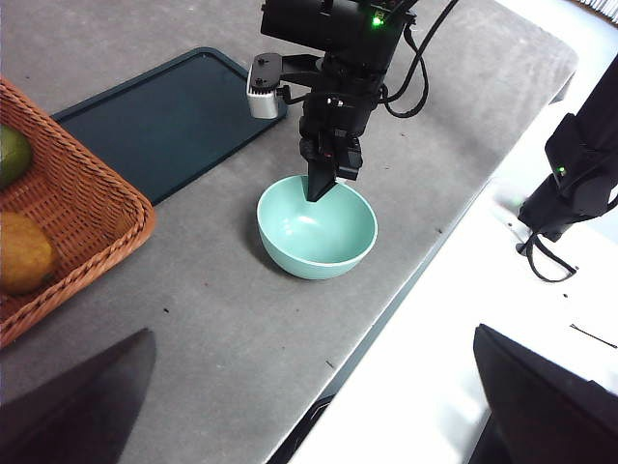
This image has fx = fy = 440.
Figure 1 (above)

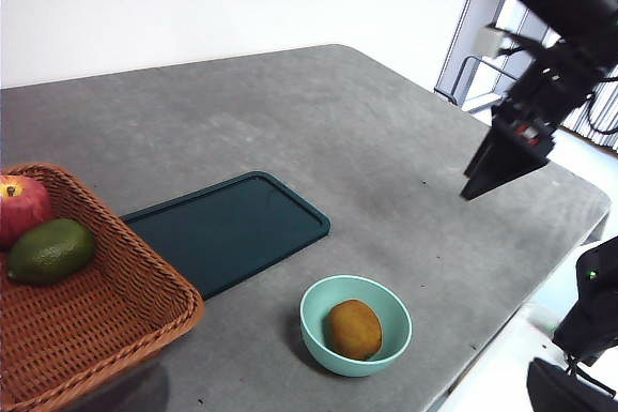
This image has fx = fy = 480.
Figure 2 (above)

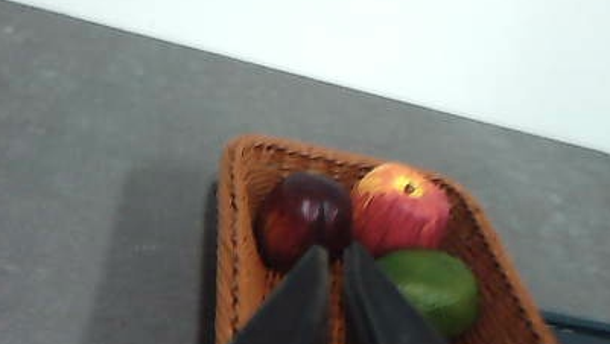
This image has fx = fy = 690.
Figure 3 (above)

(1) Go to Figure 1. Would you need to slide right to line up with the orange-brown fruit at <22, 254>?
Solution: No
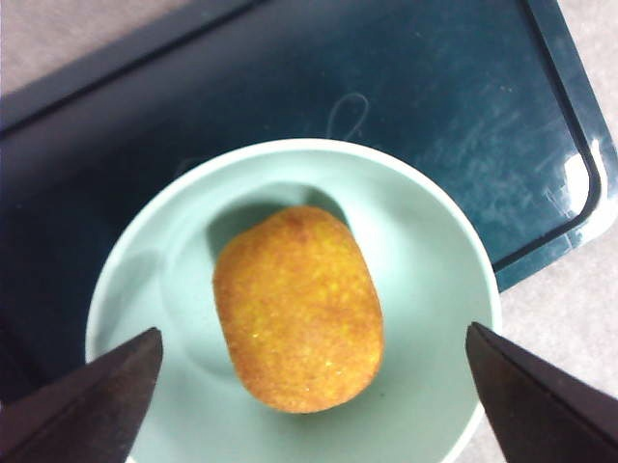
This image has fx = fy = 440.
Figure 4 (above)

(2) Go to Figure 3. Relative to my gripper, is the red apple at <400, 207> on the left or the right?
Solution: Right
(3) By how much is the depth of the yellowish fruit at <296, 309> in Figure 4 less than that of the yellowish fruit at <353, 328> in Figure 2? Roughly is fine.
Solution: 37 cm
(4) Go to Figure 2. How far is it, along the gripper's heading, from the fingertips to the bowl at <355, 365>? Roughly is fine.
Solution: Approximately 30 cm
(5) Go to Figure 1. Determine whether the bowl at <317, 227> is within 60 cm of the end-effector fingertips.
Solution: Yes
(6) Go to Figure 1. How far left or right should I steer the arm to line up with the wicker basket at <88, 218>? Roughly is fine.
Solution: Left 22 cm
